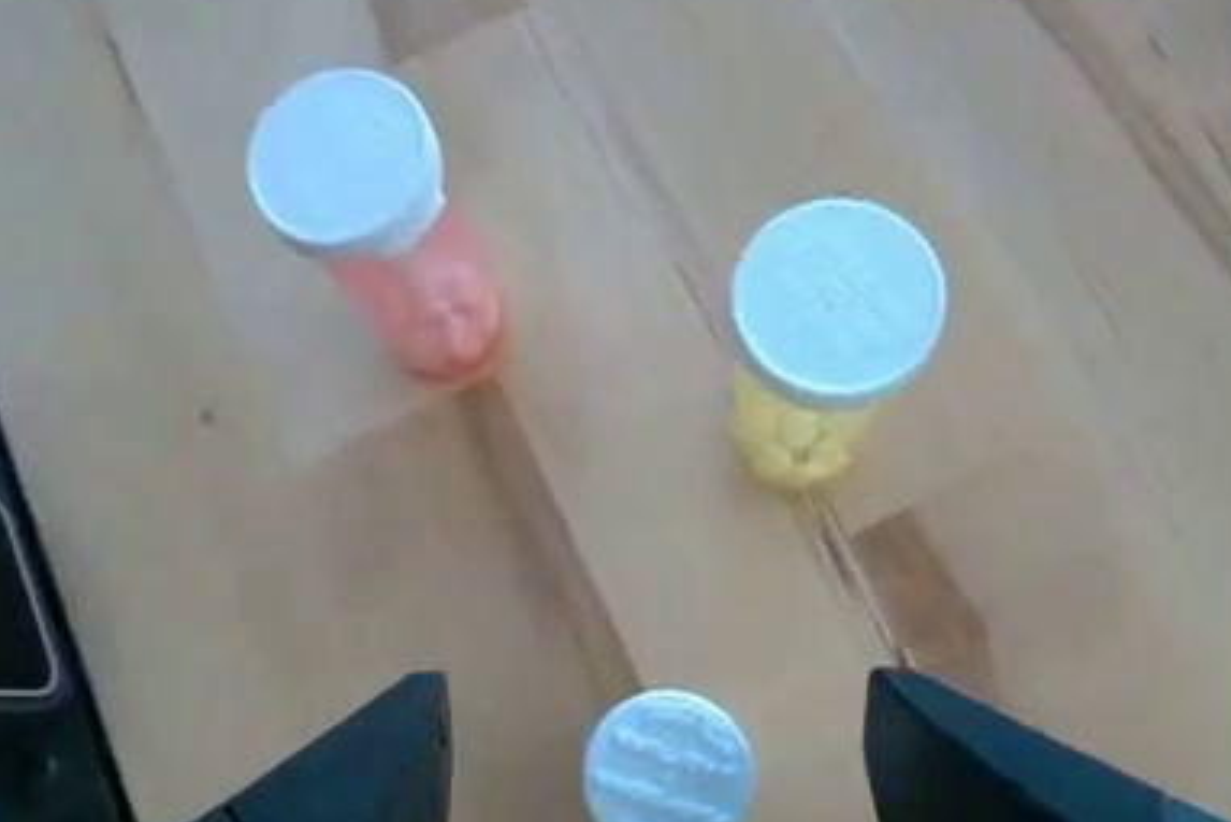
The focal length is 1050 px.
> Suppose the image is mirrored so that its left and right trade places. Is the pink bottle located at x=343, y=149 then on the right or left side?
(A) left
(B) right
B
> Which direction would be a mistaken instruction for sliding from the cap located at x=836, y=272 over to the pink bottle located at x=343, y=149 in this image, right or left?
(A) right
(B) left
A
> If the robot grabbed at the view's centre and missed the cap located at x=836, y=272, on which side of the cap located at x=836, y=272 did that attempt land, right or left?
(A) right
(B) left
B
